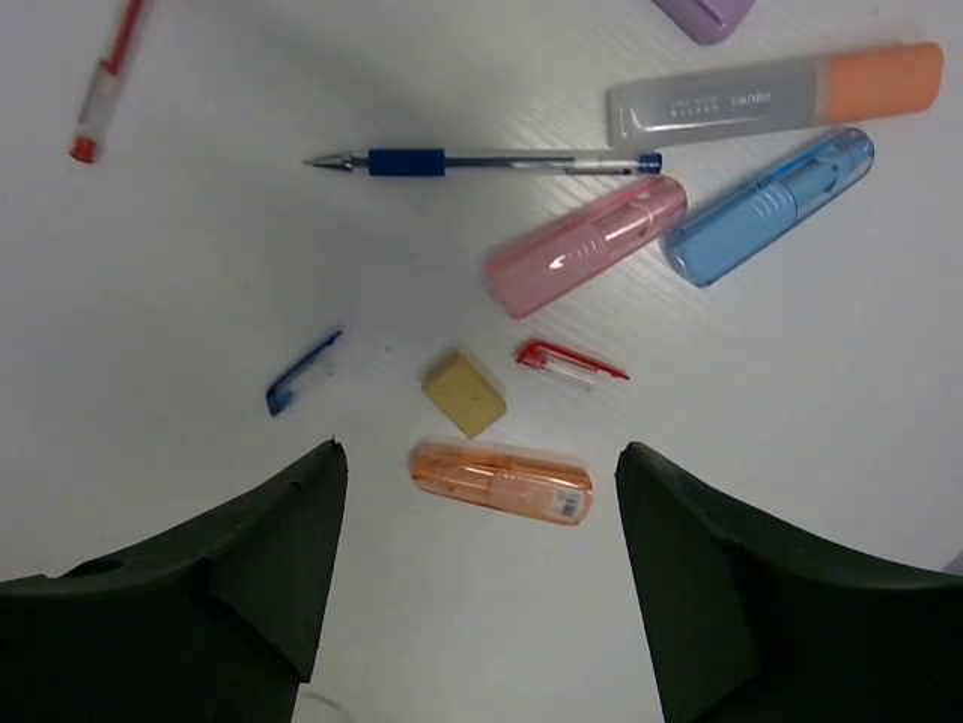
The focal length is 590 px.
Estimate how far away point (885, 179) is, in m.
0.240
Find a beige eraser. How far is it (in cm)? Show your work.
Position in the image: (456, 384)
Opposite edges: (437, 366), (493, 423)
Size in the image = √((493 − 437)² + (423 − 366)²) = 80 px
Actual size ≈ 3.6 cm
Depth = focal length × actual size / size in the image = 590 × 3.6 / 80 = 26.6 cm
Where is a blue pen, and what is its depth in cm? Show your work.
Position in the image: (738, 226)
Opposite edges: (675, 268), (869, 138)
Size in the image = √((869 − 675)² + (268 − 138)²) = 234 px
Actual size ≈ 8.7 cm
Depth = focal length × actual size / size in the image = 590 × 8.7 / 234 = 21.9 cm
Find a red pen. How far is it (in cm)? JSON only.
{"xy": [106, 83], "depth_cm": 21.7}
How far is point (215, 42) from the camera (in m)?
0.214
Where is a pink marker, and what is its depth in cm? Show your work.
Position in the image: (557, 259)
Opposite edges: (494, 294), (684, 190)
Size in the image = √((684 − 494)² + (294 − 190)²) = 217 px
Actual size ≈ 8.6 cm
Depth = focal length × actual size / size in the image = 590 × 8.6 / 217 = 23.4 cm
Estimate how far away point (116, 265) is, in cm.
24.3
